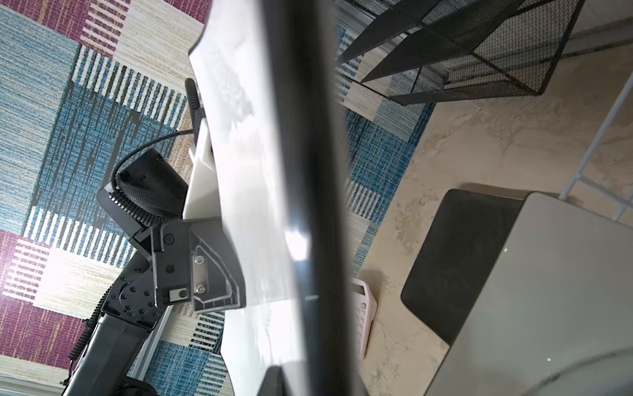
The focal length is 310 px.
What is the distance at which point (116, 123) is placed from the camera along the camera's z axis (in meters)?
0.641

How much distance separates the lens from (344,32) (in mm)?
709

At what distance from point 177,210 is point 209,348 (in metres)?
0.611

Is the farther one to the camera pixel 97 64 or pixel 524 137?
pixel 97 64

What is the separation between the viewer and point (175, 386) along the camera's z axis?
0.774m

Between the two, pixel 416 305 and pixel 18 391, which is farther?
pixel 18 391

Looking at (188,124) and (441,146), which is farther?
(188,124)

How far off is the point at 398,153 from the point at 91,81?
0.690m

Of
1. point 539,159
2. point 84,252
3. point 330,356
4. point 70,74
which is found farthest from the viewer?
point 84,252

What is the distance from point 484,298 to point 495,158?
15.59 inches

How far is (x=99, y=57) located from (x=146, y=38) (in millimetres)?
97

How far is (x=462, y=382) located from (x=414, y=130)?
700 mm

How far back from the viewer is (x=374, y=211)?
0.807 meters

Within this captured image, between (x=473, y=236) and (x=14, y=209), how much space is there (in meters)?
0.874

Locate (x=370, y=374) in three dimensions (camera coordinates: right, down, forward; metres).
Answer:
(0.102, 0.308, 0.564)

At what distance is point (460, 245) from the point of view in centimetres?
46.7

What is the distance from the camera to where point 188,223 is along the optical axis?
9.28 inches

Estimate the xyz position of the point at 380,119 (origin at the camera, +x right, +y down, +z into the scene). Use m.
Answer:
(0.156, -0.178, 0.765)

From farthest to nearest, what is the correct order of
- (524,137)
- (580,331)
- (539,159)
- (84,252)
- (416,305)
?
(84,252) > (416,305) > (524,137) > (539,159) > (580,331)

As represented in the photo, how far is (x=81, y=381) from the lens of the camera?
327mm

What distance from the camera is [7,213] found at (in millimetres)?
626

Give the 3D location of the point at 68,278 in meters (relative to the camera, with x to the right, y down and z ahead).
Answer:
(-0.555, 0.169, 0.676)

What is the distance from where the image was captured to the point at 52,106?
0.610 m
